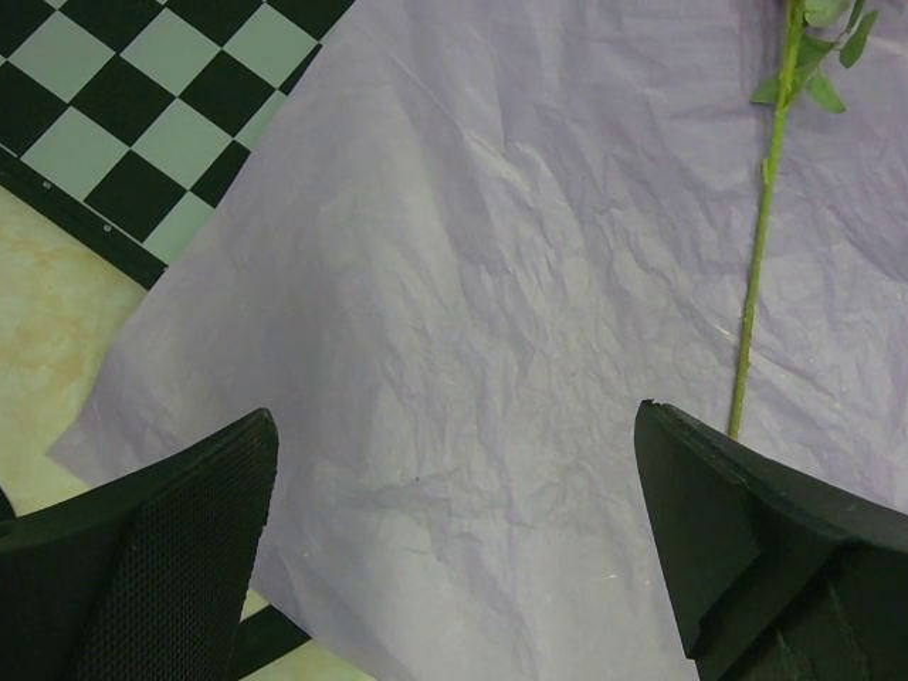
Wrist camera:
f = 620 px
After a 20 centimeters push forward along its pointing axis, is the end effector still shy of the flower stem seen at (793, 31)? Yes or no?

Yes

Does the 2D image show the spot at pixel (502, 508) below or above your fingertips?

In the 2D image, the spot at pixel (502, 508) is below the fingertips.

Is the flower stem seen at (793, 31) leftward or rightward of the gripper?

I'm going with right.

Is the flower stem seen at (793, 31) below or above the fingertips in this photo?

The flower stem seen at (793, 31) appears above the fingertips in the photo.

